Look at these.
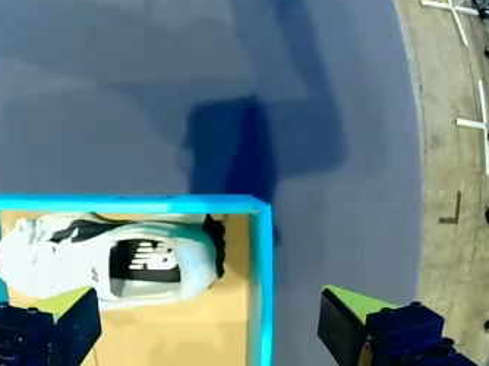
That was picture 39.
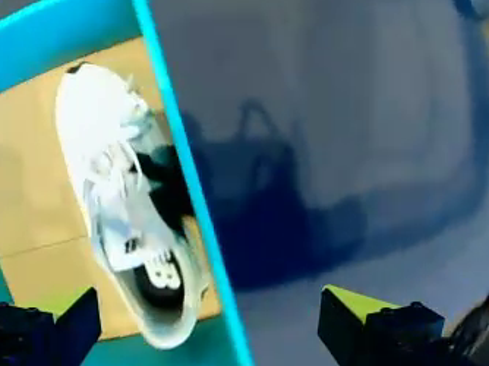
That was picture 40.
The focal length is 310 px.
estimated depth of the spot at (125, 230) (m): 0.24
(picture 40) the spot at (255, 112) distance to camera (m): 0.37
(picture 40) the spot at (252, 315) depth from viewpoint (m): 0.39
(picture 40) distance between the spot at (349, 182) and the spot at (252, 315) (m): 0.22
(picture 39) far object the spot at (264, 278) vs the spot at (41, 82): spot at (41, 82)
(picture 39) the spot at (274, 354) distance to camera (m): 0.36
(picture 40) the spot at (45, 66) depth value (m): 0.29
